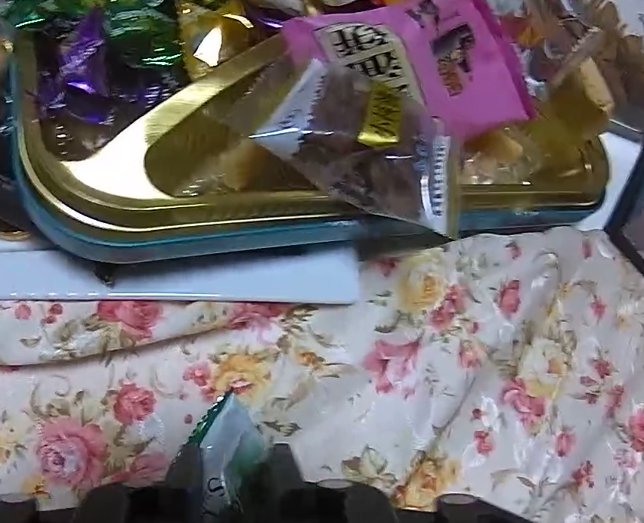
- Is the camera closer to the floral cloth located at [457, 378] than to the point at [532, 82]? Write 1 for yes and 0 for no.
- 1
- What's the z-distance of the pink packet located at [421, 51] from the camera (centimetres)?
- ~21.4 centimetres
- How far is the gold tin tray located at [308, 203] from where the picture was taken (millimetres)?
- ~202 millimetres
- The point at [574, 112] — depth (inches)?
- ~11.0 inches
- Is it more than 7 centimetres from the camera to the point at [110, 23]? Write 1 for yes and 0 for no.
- 1
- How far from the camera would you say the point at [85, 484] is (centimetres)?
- ~18.4 centimetres
